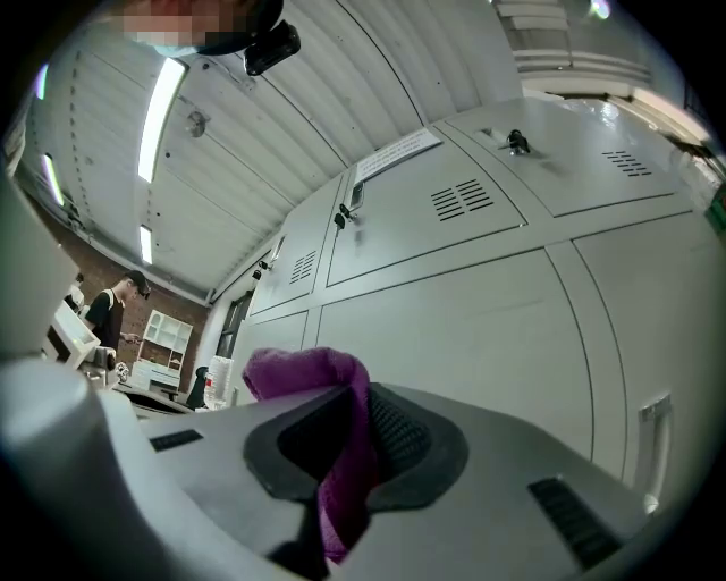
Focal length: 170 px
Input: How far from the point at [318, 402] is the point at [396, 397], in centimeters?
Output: ~4.4cm
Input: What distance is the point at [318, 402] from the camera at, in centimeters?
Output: ~8.2cm
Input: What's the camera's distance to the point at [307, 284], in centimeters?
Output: ~28.6cm
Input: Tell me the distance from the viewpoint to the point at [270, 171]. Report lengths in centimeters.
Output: ~129.9cm
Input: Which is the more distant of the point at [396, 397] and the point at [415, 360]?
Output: the point at [415, 360]
